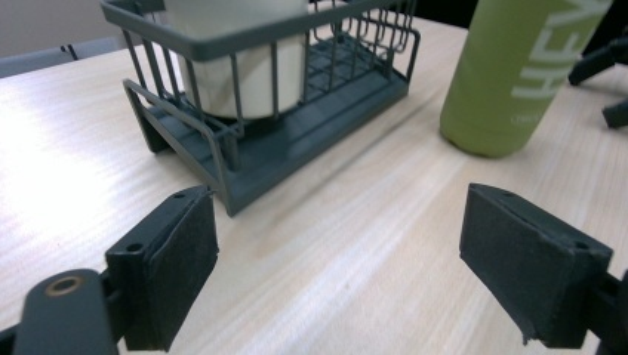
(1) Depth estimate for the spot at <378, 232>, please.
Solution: Around 19.8 cm.
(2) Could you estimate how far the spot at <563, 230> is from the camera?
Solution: 7.0 cm.
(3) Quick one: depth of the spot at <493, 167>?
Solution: Depth: 21.2 cm.
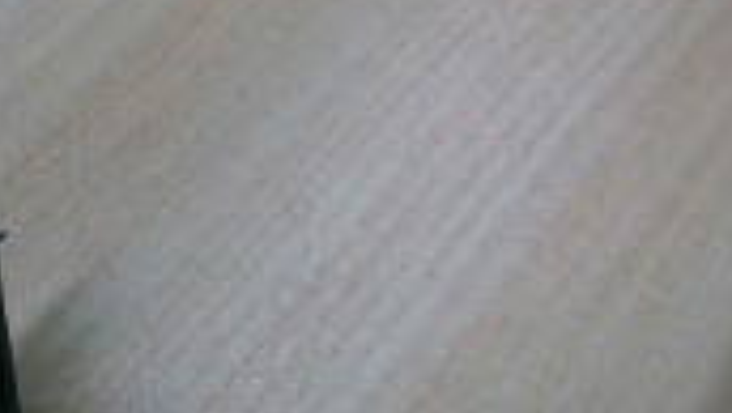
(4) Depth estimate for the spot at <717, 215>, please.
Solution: Around 10.8 cm.
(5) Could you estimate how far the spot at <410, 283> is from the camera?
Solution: 10.4 cm.
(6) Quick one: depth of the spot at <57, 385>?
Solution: Depth: 10.0 cm.
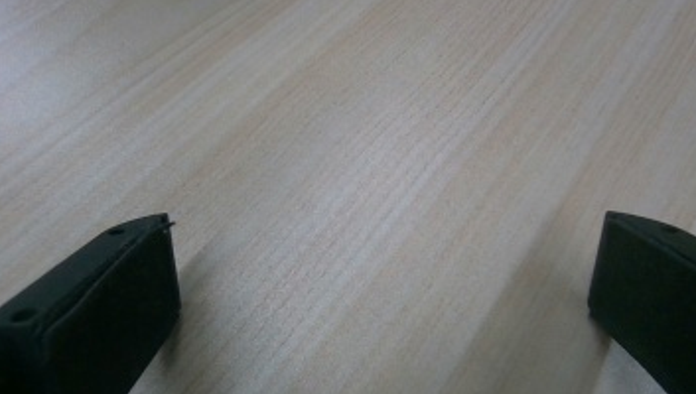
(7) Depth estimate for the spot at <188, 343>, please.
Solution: Around 9.3 cm.
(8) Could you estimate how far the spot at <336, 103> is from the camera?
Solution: 12.4 cm.
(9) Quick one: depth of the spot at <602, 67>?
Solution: Depth: 13.1 cm.
